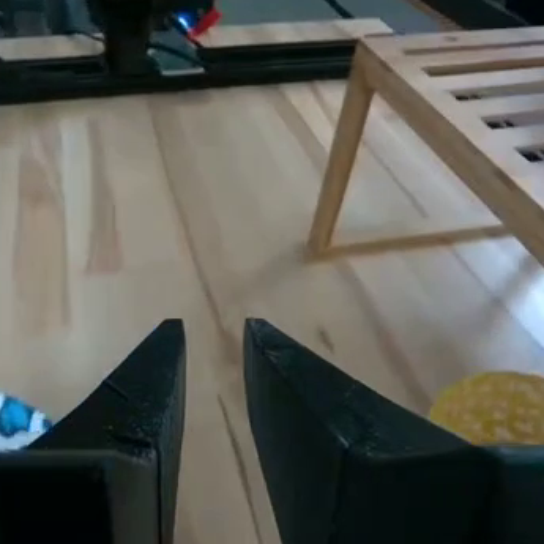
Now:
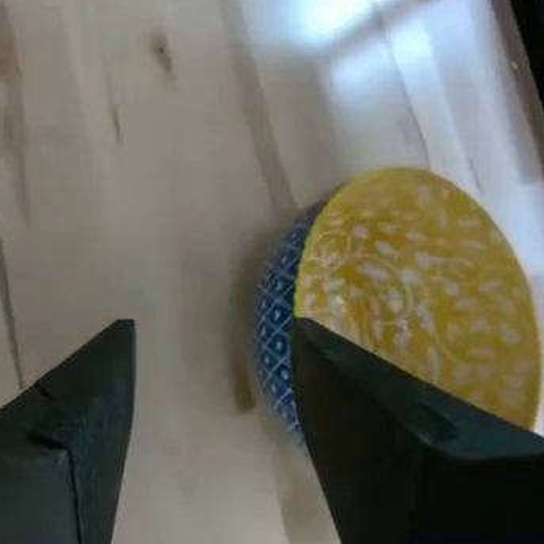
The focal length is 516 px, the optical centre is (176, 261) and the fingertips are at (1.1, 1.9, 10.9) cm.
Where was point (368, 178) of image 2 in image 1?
[472, 379]
